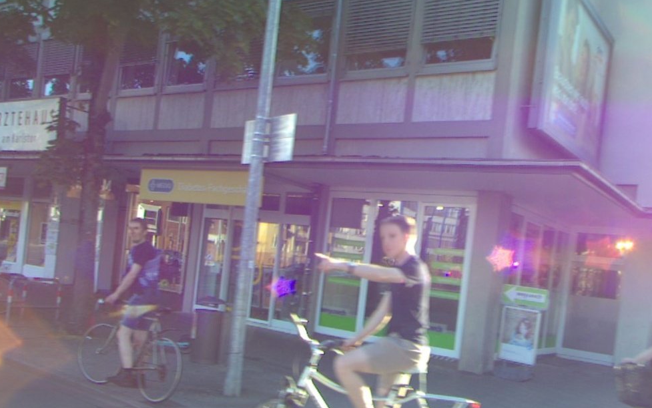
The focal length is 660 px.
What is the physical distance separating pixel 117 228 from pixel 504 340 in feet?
36.5

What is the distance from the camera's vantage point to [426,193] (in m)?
12.0

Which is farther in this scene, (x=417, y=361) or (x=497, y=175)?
(x=497, y=175)

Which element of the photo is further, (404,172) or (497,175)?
(404,172)

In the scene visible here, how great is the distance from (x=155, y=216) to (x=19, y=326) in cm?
752

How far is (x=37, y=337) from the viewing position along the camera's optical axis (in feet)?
34.0

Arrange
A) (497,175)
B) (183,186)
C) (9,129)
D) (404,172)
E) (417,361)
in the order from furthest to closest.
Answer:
(9,129)
(183,186)
(404,172)
(497,175)
(417,361)

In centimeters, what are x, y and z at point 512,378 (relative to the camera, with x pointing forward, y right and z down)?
(1063, 312, 280)

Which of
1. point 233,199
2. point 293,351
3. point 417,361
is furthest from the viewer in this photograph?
point 233,199

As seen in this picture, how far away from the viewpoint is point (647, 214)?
1377 centimetres

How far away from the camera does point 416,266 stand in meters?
4.16

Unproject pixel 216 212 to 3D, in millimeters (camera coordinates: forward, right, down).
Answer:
(15217, -2460, 220)

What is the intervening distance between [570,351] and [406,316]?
11.6 meters

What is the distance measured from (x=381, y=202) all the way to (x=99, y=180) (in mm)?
5008

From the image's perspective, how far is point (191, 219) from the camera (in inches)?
689

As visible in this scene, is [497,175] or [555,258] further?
[555,258]

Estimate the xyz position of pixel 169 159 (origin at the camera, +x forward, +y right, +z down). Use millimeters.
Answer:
(13468, -3068, -809)

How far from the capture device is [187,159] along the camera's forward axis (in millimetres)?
13168

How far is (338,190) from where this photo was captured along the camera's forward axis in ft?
43.5

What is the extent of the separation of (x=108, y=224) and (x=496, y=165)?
10.8 metres

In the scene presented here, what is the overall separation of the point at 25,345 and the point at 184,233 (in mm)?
7806

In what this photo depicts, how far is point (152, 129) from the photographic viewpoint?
1692 centimetres

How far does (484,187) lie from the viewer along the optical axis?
10465 mm
